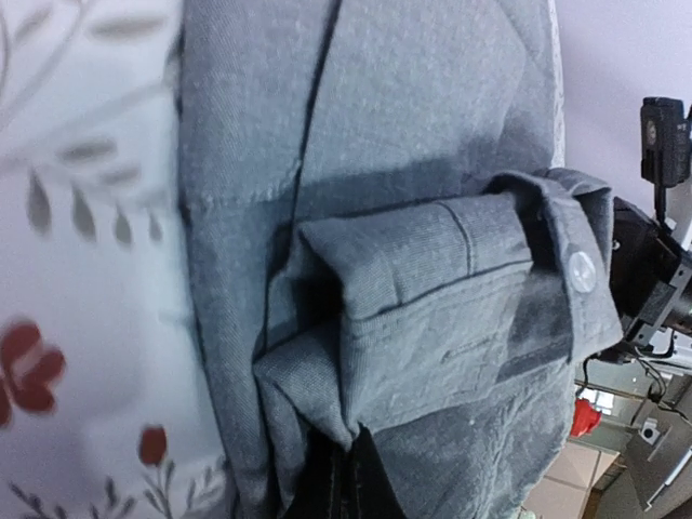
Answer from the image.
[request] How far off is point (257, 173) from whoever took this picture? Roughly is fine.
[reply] Looks like 7 cm.
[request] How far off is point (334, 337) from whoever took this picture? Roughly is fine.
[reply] Looks like 8 cm.
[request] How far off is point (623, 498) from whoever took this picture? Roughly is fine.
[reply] Looks like 272 cm.
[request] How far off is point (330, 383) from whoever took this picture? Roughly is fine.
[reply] Looks like 7 cm.
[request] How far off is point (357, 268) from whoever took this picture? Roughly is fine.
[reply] Looks like 7 cm.
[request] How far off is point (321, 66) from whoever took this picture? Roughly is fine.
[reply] Looks like 8 cm.
